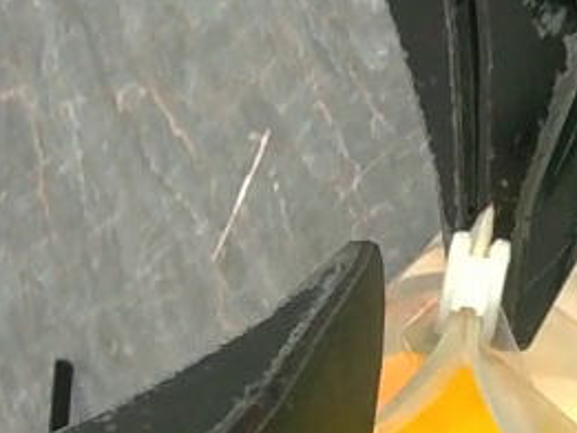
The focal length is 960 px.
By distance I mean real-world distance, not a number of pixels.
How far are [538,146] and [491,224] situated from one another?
0.016 metres

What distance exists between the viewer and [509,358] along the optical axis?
0.488 feet

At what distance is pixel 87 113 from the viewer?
55.3 centimetres

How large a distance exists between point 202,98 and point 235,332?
11.9 cm

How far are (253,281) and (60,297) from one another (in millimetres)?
126

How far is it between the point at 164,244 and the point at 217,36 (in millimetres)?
108

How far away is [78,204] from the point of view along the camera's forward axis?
55.1 centimetres

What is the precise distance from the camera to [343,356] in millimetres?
116

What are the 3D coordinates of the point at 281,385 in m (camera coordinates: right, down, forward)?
(0.000, 0.016, 0.093)

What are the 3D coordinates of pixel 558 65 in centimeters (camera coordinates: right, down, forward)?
(3.7, -2.1, 12.8)

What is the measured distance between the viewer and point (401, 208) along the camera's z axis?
43.2 cm

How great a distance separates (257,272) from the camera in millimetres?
477

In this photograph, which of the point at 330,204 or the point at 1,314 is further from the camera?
the point at 1,314

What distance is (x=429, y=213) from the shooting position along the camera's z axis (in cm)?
42.3

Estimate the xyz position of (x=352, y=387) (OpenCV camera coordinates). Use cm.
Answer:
(0.8, 2.1, 12.2)

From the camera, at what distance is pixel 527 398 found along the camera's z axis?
0.149 metres

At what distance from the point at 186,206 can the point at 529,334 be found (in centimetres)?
35.0

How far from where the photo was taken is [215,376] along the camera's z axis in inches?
3.89

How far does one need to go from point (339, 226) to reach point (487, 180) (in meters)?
0.304
